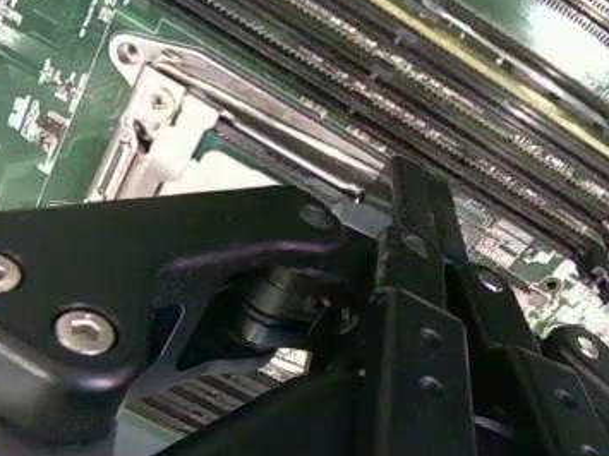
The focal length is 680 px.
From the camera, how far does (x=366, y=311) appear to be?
0.328 feet

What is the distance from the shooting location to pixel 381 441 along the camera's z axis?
0.230 feet

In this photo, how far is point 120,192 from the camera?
18.7 cm

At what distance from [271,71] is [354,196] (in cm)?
3.8

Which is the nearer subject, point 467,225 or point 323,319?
point 323,319

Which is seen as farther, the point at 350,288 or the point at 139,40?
the point at 139,40

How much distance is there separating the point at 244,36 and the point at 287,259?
7.8 centimetres

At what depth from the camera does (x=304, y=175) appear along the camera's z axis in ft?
0.576

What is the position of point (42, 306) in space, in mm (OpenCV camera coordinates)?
(-27, 8, 72)

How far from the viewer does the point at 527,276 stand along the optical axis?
0.185 meters

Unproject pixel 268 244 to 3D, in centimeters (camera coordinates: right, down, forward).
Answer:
(-0.5, 0.2, 10.1)

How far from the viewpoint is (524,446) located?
0.085 m

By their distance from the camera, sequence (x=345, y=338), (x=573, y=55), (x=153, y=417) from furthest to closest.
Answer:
(x=153, y=417) > (x=573, y=55) > (x=345, y=338)

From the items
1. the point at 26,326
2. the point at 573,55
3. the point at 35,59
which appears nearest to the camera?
the point at 26,326

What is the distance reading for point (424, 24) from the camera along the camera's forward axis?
15.4cm

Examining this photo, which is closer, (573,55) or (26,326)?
(26,326)

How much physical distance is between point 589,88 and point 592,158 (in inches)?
0.68

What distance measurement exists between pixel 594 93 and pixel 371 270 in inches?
3.15

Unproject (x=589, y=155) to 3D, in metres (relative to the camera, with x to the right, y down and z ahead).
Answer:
(0.070, -0.018, 0.160)

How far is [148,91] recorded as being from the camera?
0.172 m

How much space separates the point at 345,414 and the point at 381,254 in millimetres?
38

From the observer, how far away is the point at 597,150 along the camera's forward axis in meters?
0.159

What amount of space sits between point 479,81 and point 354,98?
3.0 cm
